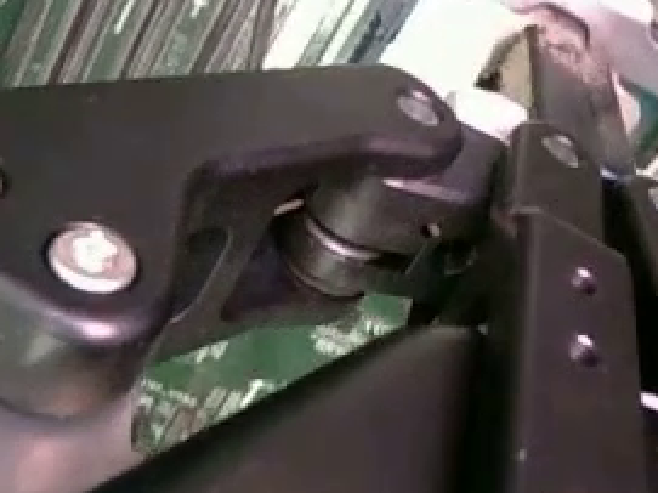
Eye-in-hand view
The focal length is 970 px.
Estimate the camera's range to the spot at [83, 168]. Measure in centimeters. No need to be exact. It's 8 cm away.
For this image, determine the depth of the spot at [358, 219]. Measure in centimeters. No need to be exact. Maybe 11 cm.
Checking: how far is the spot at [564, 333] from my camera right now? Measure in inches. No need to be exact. 3 in, roughly.
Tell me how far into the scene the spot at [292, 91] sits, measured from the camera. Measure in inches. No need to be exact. I'd estimate 4 in.
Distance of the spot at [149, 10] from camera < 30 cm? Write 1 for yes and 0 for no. 1
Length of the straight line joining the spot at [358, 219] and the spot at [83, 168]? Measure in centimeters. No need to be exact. 4 cm
